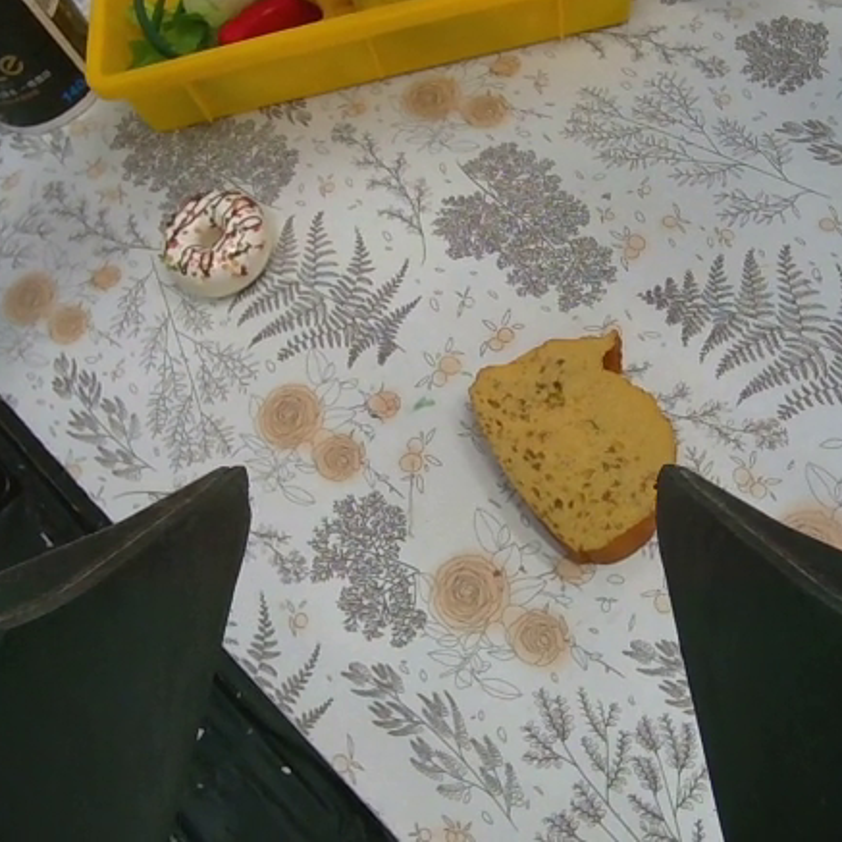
**Question:** To set a sponge in the same half of the image as the doughnut, should the robot put it in the right or left half?
**Answer:** left

**Question:** If a pan meant to centre the doughnut went the right way but far too far, which edge of the view would the doughnut drift toward, right or left?
**Answer:** right

